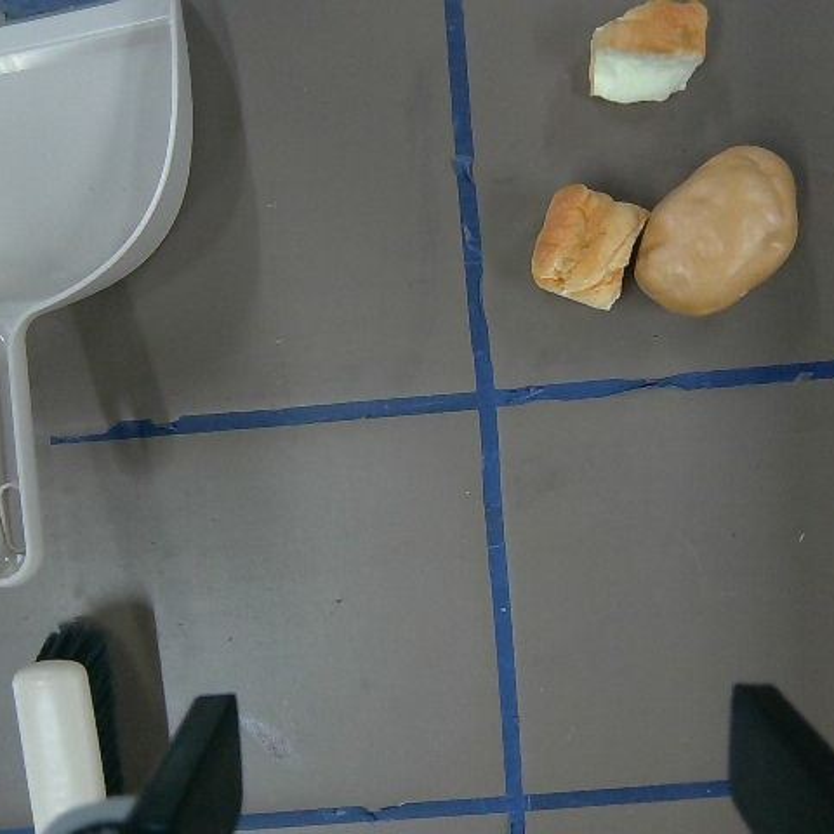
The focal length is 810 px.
**Question:** Suppose the lens faces north horizontally: is the handle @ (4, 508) more to the west or east of the image centre?
**Answer:** West.

**Question:** To lose sight of the handle as quickly as possible by panning, which way should the camera go, right or left?
**Answer:** Right.

**Question:** Relative to the white dustpan, is steering to the right a move away from or toward it?
**Answer:** Away from.

**Question:** Suppose the picture were reflected as in a mirror. Where would the gripper sit relative to the white dustpan, left or right?
**Answer:** Left.

